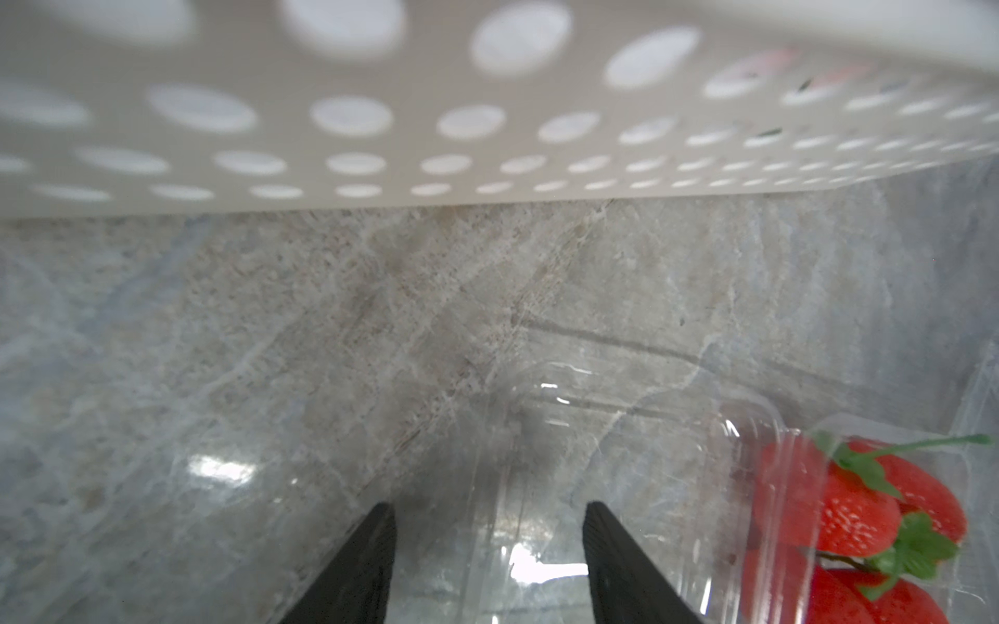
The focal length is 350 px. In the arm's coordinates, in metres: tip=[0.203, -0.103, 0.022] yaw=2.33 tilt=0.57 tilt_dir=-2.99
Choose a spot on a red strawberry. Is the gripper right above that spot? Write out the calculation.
Red strawberry: at (889, 605)
Where the gripper would land: (479, 495)
Offset right in the picture ≈ 0.143 m
Offset up in the picture ≈ -0.046 m
Picture right, in the arm's axes = (cos(yaw), sin(yaw)) = (cos(2.33), sin(2.33)) = (-0.688, 0.725)
Picture up, in the arm's axes = (-sin(yaw), cos(yaw)) = (-0.725, -0.688)
Move = offset right * picture right + offset up * picture up = 0.143 * (-0.688, 0.725) + (-0.046) * (-0.725, -0.688) = (-0.065, 0.135) m
Target = tip + move = (0.203, -0.103) + (-0.065, 0.135) = (0.138, 0.032) m
Distance to move = sqrt((-0.065)^2 + 0.135^2) = 0.150 m
Lined up (within 0.02 m)? 0.150 >= 0.02, so no
